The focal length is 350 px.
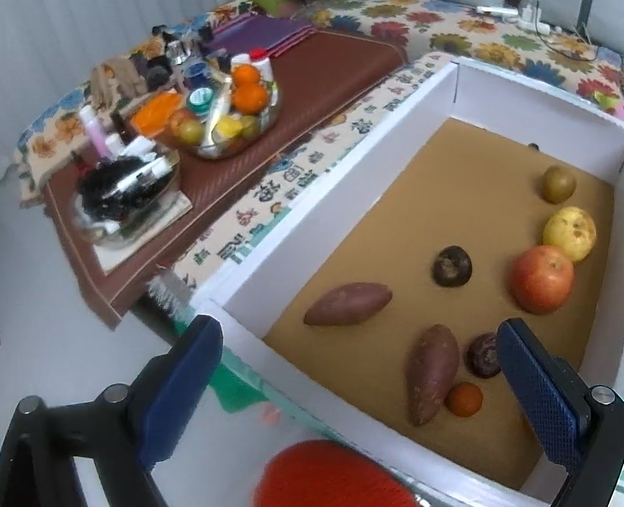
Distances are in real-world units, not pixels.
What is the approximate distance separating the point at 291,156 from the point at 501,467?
0.48m

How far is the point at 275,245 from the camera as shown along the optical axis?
11.73 inches

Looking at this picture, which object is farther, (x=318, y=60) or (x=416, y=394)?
(x=318, y=60)

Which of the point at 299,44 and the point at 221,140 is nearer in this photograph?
the point at 221,140

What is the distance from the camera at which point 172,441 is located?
0.249ft

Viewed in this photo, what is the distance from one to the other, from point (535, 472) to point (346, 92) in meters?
0.80

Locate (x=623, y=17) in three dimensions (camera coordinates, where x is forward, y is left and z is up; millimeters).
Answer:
(651, -1077, 818)

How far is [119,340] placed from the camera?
1.26m

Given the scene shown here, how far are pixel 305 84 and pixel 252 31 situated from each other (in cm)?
46.0

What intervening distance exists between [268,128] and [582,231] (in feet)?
1.91

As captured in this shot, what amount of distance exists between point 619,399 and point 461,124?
0.52m

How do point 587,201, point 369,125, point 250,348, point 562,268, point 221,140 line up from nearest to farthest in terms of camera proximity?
point 250,348 → point 562,268 → point 587,201 → point 369,125 → point 221,140

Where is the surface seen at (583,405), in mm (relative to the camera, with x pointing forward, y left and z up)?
(58, -61, -38)

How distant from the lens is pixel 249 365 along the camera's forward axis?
235 millimetres

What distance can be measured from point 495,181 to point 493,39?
2.549ft

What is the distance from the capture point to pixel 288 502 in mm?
237

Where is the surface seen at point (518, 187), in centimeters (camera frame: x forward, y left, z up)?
(40.4, -27.3, 8.5)

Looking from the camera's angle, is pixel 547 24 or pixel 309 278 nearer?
pixel 309 278

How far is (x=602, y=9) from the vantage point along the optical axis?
0.69 meters

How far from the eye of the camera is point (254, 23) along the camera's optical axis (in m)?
1.06

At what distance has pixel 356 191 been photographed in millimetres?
370

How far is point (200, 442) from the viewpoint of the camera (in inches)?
40.80

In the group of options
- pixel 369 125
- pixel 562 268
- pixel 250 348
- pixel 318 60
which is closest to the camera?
pixel 250 348
